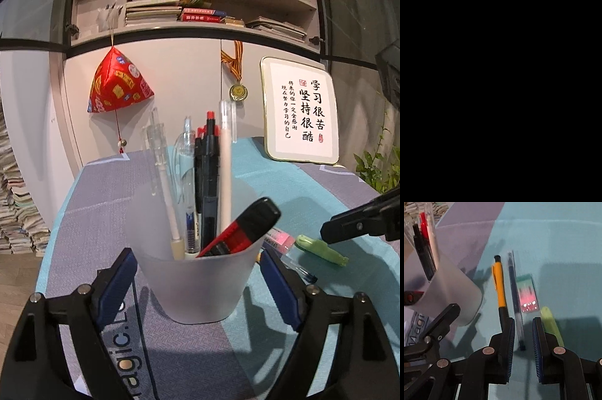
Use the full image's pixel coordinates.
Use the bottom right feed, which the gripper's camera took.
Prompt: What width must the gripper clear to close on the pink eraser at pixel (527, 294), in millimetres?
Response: 21 mm

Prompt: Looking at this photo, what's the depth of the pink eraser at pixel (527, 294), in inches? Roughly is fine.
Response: 7 in

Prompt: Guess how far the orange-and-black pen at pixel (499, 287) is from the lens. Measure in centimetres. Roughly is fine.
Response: 20 cm

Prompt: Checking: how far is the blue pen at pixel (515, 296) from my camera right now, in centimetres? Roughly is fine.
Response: 19 cm

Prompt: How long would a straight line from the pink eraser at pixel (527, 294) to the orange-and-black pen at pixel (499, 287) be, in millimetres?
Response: 41 mm

